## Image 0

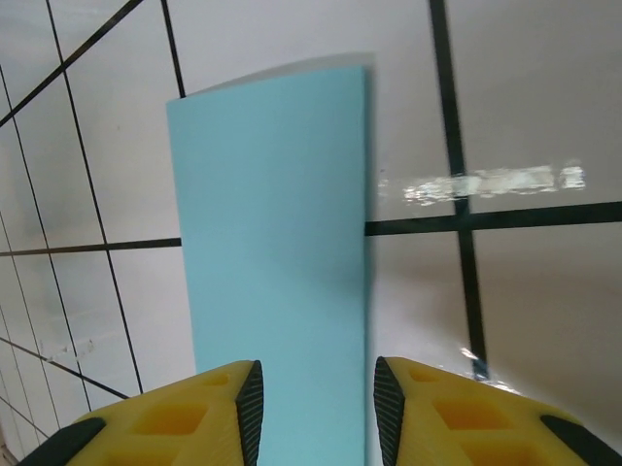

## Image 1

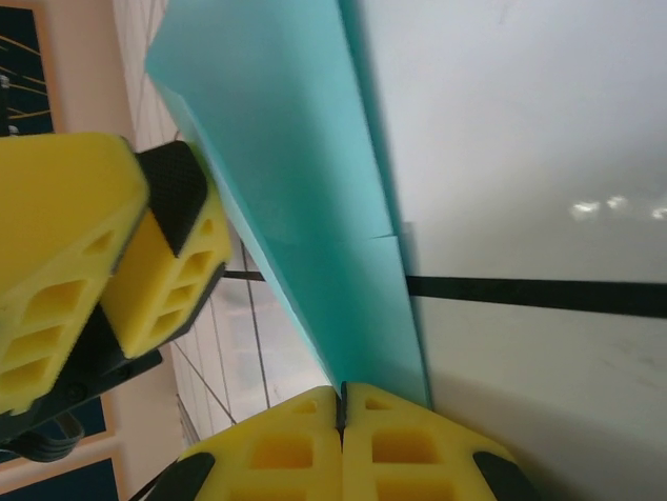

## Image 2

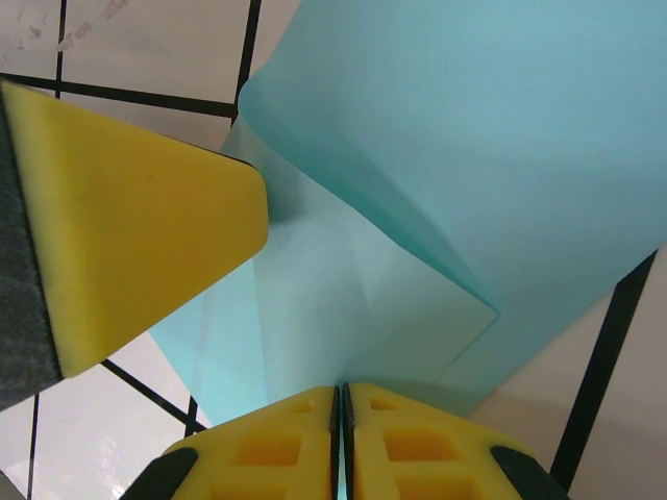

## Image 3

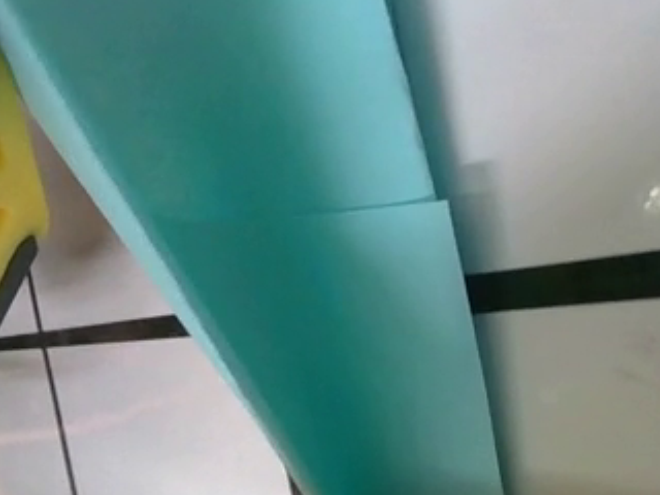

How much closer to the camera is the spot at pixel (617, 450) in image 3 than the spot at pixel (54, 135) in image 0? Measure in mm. 159 mm
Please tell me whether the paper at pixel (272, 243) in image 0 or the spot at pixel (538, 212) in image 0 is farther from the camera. the paper at pixel (272, 243) in image 0
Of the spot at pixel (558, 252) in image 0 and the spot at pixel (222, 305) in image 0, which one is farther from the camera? the spot at pixel (222, 305) in image 0
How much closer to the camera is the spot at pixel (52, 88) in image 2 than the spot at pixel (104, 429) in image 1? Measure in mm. 471 mm
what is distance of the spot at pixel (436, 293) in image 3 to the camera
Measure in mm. 82 mm
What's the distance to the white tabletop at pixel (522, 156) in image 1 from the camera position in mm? 57 mm
